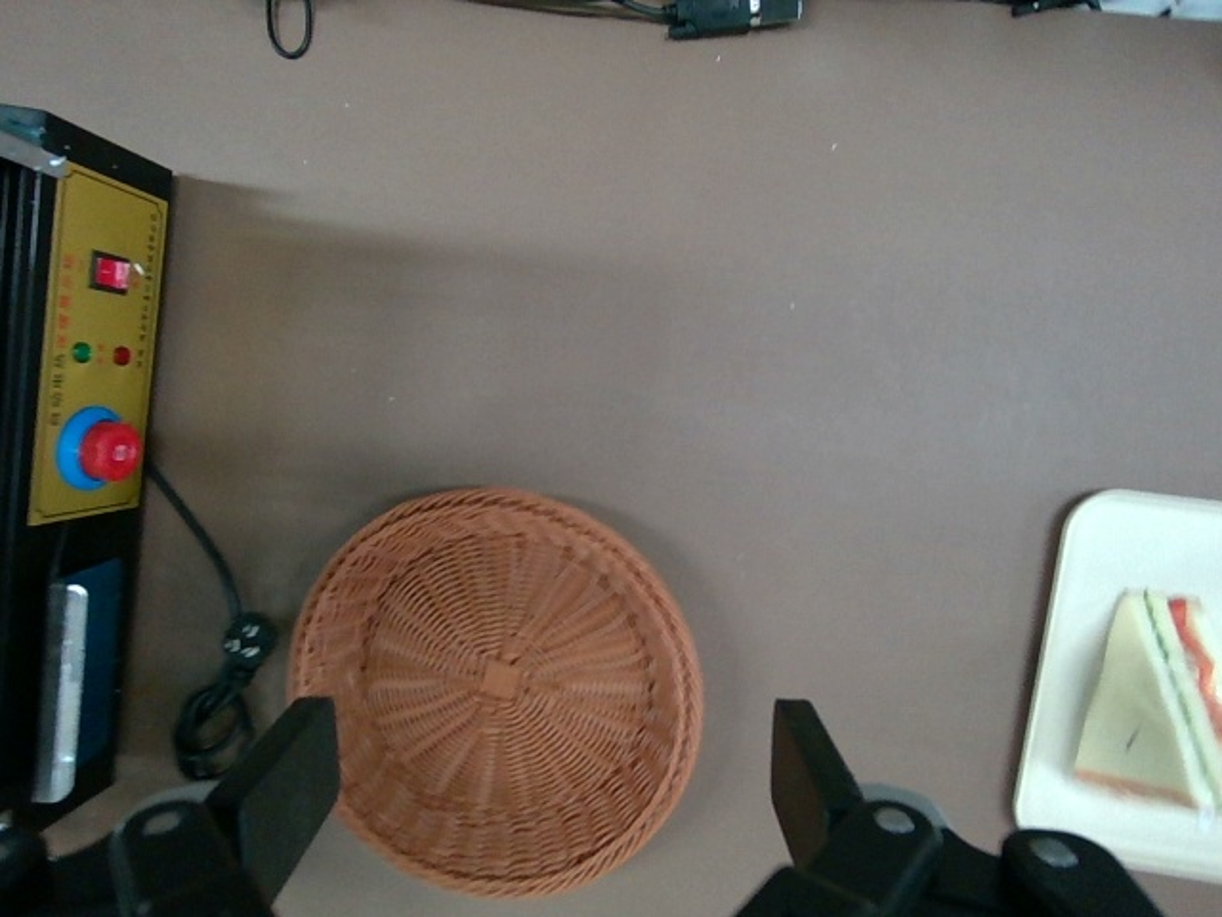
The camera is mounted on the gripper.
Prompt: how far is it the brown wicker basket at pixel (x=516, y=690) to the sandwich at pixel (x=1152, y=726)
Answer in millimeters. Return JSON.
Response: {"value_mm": 454}

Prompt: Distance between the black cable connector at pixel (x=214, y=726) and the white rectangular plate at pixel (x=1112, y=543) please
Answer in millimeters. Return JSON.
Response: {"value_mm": 691}

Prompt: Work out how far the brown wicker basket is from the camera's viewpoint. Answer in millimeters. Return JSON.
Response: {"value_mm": 549}

